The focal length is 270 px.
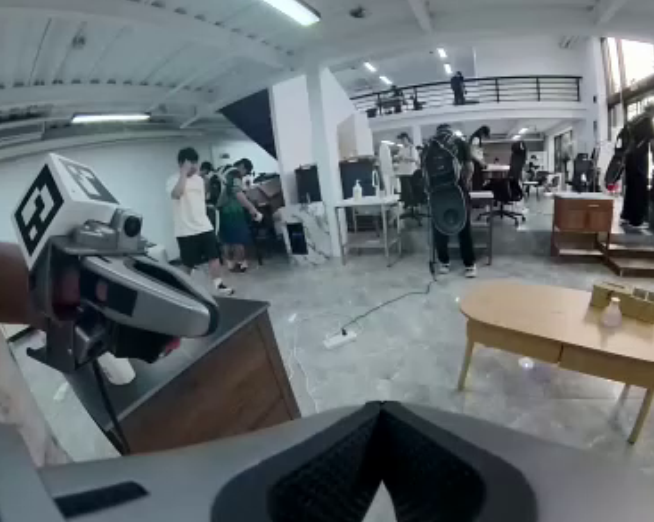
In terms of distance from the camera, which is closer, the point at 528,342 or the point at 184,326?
the point at 184,326

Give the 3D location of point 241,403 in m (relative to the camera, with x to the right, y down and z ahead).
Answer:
(-0.242, 0.377, 0.677)

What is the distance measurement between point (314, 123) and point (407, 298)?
106.15 inches

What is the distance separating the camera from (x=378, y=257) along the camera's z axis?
3642 mm

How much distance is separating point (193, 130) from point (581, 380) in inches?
276.43

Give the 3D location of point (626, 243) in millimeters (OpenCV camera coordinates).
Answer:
(3497, -280, 2006)

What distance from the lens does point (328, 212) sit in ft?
12.31

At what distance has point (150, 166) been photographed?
502.5 centimetres

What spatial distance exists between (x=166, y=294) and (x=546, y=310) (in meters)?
1.30

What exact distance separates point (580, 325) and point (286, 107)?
4.71m

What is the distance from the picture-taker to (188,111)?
15.730 feet

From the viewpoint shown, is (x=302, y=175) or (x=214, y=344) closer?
(x=214, y=344)

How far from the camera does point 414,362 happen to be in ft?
4.89

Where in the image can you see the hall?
[444,202]

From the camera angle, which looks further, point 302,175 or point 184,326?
point 302,175

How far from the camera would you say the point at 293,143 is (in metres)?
4.39

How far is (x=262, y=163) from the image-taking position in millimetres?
7081

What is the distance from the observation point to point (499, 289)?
3.892 ft
